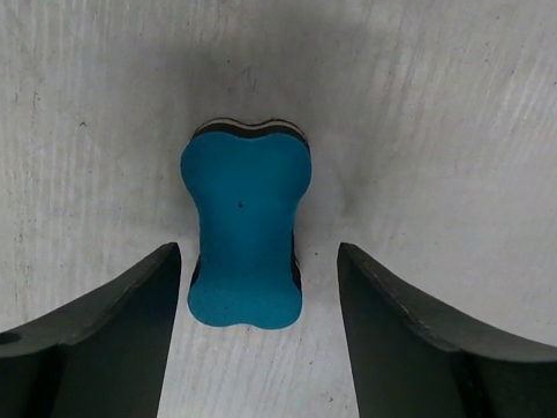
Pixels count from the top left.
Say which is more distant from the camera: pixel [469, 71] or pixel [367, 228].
That's pixel [367, 228].
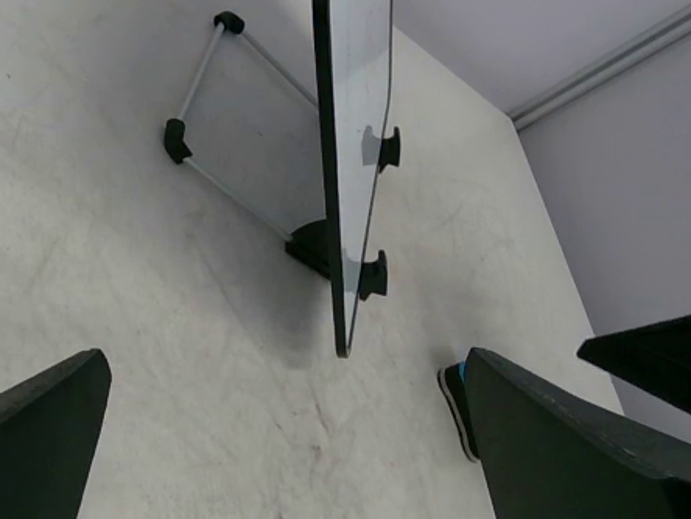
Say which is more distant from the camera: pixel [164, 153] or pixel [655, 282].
That's pixel [655, 282].
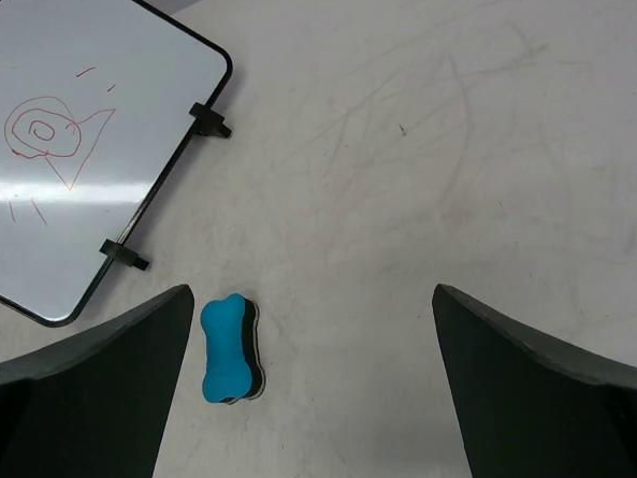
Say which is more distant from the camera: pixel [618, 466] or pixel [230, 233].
That's pixel [230, 233].
